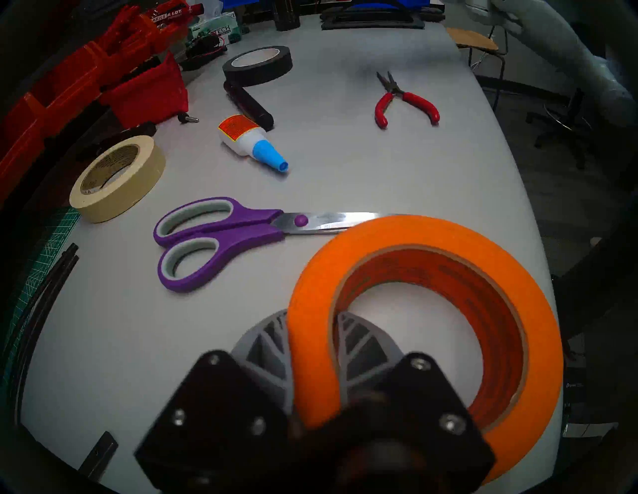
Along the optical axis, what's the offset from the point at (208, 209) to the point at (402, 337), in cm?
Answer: -6.4 centimeters.
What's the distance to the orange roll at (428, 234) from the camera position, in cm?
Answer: 12.2 centimeters.
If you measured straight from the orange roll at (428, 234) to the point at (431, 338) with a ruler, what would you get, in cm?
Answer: 5.6 centimeters.
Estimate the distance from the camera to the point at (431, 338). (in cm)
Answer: 12.5 centimeters.
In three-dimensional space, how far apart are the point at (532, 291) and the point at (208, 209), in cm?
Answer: 21.7 centimeters.
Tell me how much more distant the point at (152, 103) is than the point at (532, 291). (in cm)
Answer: 19.2 centimeters.
